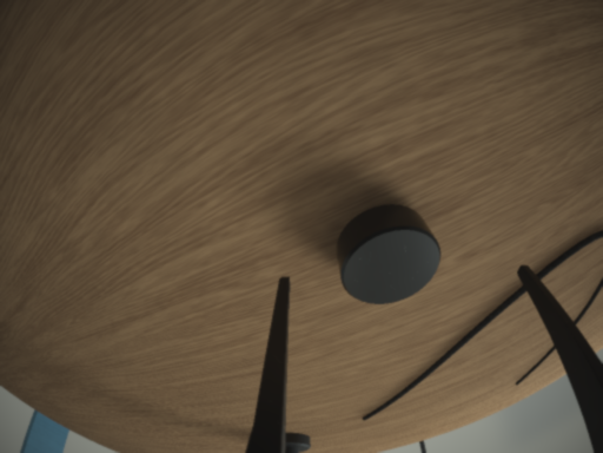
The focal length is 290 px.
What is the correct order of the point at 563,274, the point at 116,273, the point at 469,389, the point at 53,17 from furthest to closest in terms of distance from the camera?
the point at 469,389
the point at 563,274
the point at 116,273
the point at 53,17

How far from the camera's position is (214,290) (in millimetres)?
169

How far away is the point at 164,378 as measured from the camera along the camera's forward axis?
24.8cm

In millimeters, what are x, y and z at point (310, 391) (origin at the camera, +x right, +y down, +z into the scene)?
(9, 167, 259)

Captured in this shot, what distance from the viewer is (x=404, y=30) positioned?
91mm

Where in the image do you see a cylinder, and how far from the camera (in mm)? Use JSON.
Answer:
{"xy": [386, 254], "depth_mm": 127}

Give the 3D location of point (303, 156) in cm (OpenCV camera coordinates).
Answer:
(0.1, -3.0, 12.2)

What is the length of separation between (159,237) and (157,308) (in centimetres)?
6.7

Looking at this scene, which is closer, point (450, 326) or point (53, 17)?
point (53, 17)

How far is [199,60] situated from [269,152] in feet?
0.162

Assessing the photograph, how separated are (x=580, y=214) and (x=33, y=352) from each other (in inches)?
24.87

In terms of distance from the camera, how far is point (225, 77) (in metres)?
0.101

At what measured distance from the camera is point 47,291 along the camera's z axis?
17.5 cm

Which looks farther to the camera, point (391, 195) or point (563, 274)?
point (563, 274)

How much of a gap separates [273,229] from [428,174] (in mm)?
81

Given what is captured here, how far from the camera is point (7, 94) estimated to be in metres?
0.087

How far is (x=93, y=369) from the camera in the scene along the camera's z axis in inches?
10.06

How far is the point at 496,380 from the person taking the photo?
0.307m
